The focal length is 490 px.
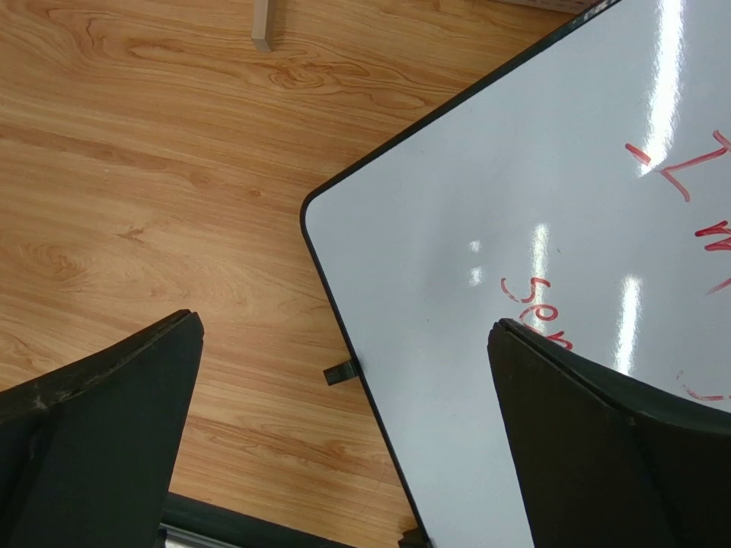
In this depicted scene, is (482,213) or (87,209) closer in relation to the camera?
(482,213)

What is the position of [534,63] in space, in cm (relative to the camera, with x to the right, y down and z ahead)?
(8.5, -10.6, 24.9)

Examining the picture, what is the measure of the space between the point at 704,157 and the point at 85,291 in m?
0.438

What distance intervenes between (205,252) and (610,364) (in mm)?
306

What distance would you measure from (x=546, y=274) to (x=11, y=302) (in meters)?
0.433

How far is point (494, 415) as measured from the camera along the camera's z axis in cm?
31.0

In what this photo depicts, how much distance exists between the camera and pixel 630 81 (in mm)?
226

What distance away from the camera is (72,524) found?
0.263 feet

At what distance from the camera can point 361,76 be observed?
40.0 centimetres

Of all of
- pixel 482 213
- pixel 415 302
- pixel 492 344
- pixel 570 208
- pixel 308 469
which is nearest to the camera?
pixel 492 344

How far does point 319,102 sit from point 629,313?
11.02 inches

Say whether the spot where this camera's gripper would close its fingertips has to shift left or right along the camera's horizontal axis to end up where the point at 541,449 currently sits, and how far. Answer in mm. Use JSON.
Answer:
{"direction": "right", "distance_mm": 45}

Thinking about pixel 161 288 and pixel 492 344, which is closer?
pixel 492 344

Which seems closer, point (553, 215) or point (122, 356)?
point (122, 356)

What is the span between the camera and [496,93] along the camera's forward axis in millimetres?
264

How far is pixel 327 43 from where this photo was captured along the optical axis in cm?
40.1

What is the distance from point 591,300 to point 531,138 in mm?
89

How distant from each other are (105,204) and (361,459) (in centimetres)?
30.4

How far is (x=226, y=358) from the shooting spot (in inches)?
15.89

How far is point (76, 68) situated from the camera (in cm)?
41.3

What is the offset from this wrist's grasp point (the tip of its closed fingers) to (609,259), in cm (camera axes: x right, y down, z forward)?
(12.7, -2.4, 9.7)

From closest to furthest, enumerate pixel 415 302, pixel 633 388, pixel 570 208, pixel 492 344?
pixel 633 388
pixel 492 344
pixel 570 208
pixel 415 302

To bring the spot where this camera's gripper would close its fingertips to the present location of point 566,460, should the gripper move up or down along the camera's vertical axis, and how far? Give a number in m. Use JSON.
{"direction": "down", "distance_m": 0.020}

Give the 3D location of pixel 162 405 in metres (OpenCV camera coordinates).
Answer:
(-0.050, 0.032, 0.118)

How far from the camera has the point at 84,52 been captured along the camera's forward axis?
0.412m

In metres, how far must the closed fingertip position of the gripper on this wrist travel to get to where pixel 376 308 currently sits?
0.201

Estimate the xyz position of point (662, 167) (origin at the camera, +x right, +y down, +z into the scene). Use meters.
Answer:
(0.134, -0.048, 0.225)
